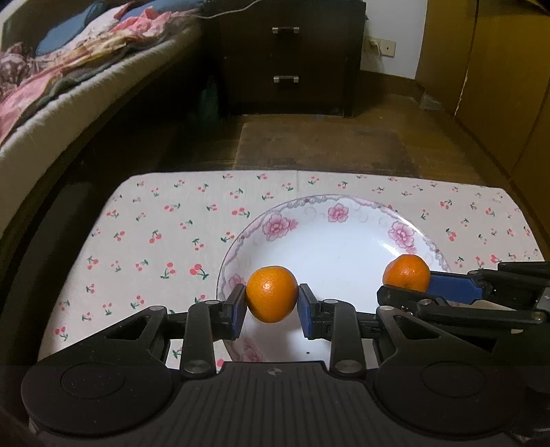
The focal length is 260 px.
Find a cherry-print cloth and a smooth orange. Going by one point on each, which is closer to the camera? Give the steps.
Cherry-print cloth: pixel (159, 241), depth ≈ 24.1 cm
Smooth orange: pixel (272, 287), depth ≈ 13.5 cm
Depths: 13.5 < 24.1
Closer to the camera: smooth orange
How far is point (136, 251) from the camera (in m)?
0.23
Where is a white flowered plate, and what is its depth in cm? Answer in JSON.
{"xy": [337, 242], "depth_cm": 22.6}
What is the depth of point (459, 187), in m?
0.27
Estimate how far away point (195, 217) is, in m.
0.26
